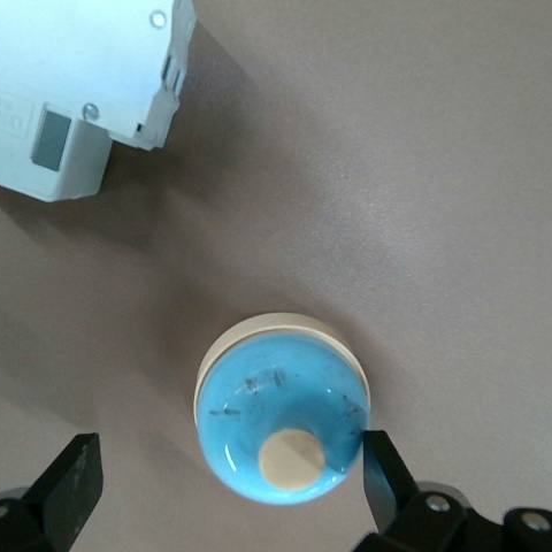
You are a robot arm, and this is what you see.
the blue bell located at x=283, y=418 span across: 6 centimetres
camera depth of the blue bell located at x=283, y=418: 13 centimetres
